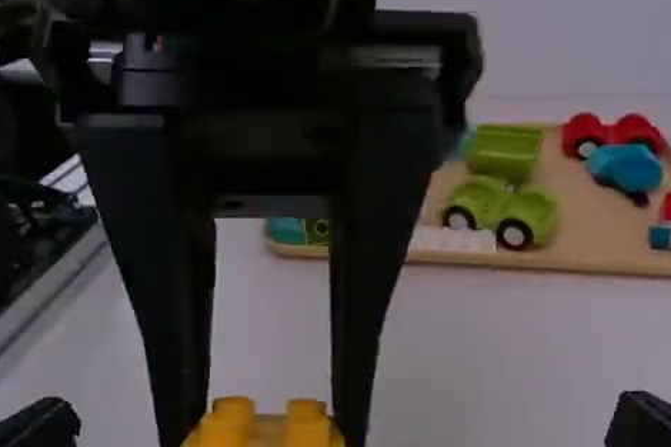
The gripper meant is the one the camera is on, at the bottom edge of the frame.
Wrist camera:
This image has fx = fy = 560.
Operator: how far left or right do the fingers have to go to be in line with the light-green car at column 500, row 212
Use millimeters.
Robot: 130 right
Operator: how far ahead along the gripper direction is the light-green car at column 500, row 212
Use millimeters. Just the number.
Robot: 354
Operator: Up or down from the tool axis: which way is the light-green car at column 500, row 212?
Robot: down
